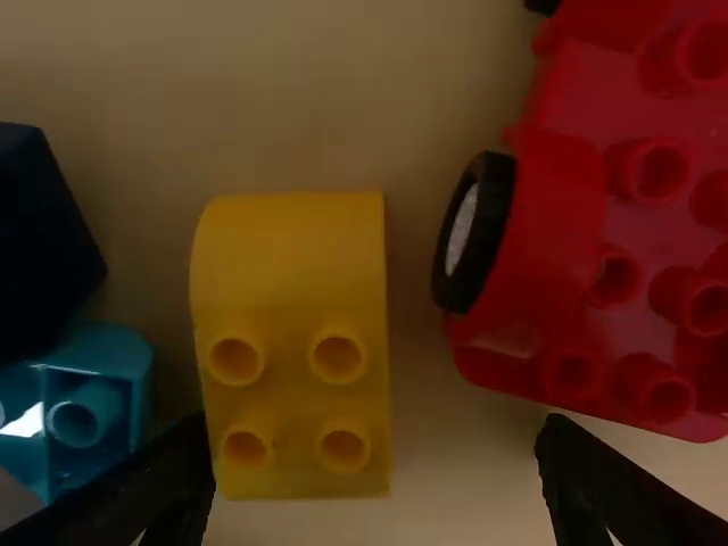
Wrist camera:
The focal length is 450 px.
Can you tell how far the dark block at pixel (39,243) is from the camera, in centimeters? About 7.2 centimeters from the camera.
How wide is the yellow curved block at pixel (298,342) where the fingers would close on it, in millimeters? 31 millimeters, roughly.
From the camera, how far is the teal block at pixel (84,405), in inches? Its depth is about 3.0 inches.
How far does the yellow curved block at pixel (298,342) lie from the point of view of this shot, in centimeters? Close to 7.1 centimeters.
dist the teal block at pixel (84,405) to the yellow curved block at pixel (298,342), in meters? approx 0.041 meters
